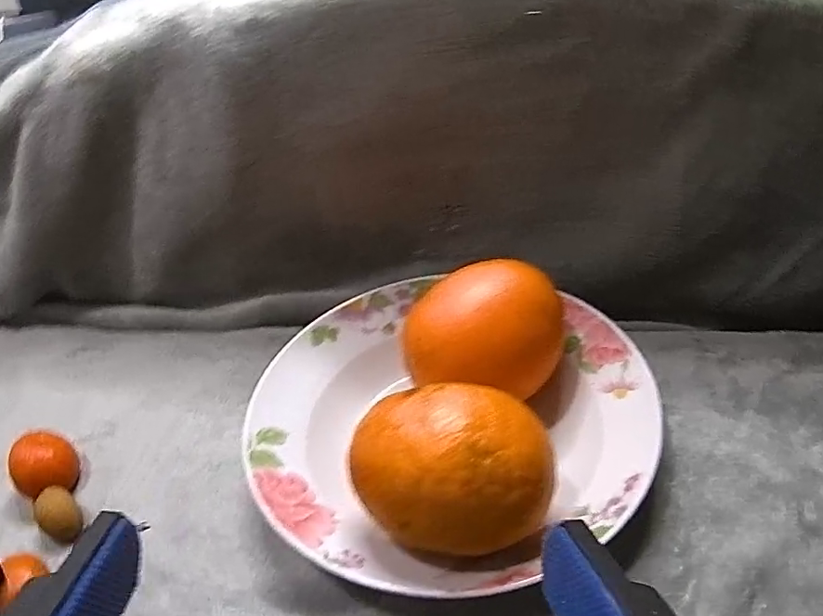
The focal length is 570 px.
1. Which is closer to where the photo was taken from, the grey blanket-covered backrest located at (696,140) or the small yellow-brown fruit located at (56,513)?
The grey blanket-covered backrest
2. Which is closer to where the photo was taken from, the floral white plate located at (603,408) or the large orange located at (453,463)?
The large orange
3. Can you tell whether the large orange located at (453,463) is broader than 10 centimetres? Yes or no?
No
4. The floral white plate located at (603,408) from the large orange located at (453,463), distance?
105 millimetres
